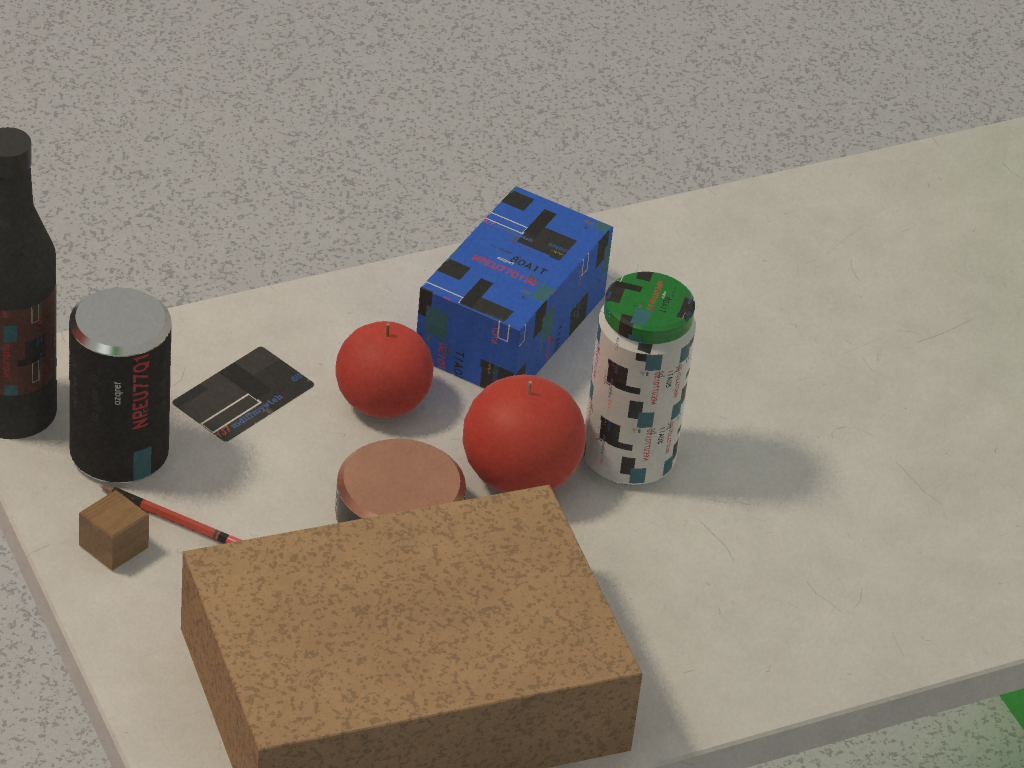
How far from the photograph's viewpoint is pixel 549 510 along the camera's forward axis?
2.321m

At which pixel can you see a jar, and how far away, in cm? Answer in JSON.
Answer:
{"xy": [639, 378], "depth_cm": 237.6}

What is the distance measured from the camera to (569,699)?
87.22 inches

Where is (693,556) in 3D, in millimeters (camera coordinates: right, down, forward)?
(120, 114, 2403)

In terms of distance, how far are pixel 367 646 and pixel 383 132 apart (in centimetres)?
166.9

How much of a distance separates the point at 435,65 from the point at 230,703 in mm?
1804

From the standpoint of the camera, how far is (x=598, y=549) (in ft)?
7.876

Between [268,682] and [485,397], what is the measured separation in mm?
301

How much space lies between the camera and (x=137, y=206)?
3.712 m

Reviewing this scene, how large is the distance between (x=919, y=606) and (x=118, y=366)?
1.794 feet

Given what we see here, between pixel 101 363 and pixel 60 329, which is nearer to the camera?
pixel 101 363

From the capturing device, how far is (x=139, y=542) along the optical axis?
2356 millimetres

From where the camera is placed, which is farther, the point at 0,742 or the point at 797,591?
the point at 0,742

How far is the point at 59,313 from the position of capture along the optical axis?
3.581 meters

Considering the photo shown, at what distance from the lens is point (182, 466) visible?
242.7cm

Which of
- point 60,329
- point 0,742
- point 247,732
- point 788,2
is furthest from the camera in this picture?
point 788,2

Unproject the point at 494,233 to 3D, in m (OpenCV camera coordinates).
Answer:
(-0.012, -0.105, 2.530)

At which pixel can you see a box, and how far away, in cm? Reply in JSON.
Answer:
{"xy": [412, 642], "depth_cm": 222.6}

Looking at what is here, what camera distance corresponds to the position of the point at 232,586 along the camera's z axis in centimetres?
224.9
